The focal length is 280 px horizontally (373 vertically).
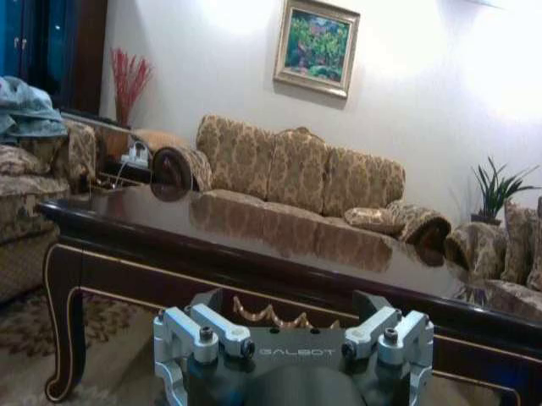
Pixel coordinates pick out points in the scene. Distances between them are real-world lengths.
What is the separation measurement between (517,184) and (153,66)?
364.3cm

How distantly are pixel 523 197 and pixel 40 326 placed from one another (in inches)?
159.88

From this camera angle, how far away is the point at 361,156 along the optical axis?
2614 millimetres

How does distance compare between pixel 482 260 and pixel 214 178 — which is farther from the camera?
pixel 214 178

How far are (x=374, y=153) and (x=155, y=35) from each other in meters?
2.455

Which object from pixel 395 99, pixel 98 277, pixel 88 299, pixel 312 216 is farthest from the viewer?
pixel 395 99

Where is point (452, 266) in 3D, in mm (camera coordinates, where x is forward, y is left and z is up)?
(1322, -865, -223)

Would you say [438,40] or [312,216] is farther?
[438,40]

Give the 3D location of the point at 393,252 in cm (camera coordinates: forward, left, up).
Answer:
(131.6, -57.3, -17.2)

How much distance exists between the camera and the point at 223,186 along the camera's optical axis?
254.4 centimetres

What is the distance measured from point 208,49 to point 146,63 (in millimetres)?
658

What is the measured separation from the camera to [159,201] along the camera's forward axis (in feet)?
3.876

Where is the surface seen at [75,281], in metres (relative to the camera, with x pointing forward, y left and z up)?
(0.880, 0.642, -0.185)

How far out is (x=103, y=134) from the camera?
2.086 meters

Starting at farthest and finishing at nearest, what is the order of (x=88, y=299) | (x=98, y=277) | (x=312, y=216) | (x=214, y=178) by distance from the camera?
(x=214, y=178) > (x=312, y=216) > (x=88, y=299) > (x=98, y=277)

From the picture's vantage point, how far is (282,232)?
1.167 m

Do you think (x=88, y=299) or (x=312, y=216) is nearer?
(x=88, y=299)

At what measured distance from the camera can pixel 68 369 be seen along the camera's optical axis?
2.970ft

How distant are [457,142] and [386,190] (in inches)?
39.85

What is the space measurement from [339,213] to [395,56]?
4.583 ft

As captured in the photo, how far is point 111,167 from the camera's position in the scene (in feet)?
6.949

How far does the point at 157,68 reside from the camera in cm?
284.1

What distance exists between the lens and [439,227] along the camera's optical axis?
6.554ft
